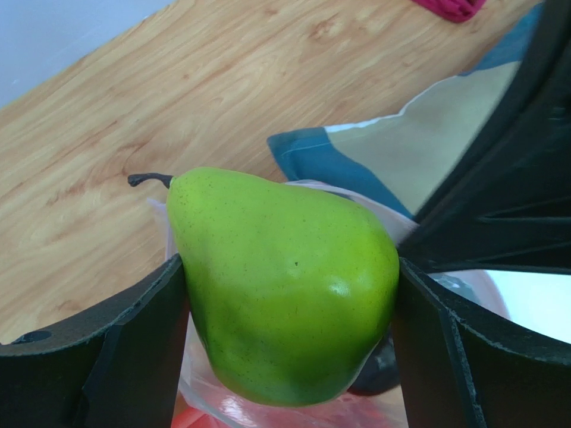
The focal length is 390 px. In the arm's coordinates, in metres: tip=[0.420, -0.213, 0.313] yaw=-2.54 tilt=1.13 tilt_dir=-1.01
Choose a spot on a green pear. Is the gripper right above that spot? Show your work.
Green pear: at (285, 286)
Spot straight below the gripper: (293, 266)
Gap right in the picture: about -0.006 m
Gap up in the picture: about -0.010 m
Picture right, in the arm's axes = (cos(yaw), sin(yaw)) = (cos(-2.54), sin(-2.54)) = (-0.824, -0.566)
Picture up, in the arm's axes = (-sin(yaw), cos(yaw)) = (0.566, -0.824)
Move = gap right * picture right + gap up * picture up = -0.006 * (-0.824, -0.566) + (-0.010) * (0.566, -0.824) = (-0.001, 0.012) m
Target = tip + move = (0.420, -0.213) + (-0.001, 0.012) = (0.419, -0.201) m
Distance to move = sqrt((-0.001)^2 + 0.012^2) = 0.012 m
Lined up (within 0.02 m)? 0.012 < 0.02, so yes
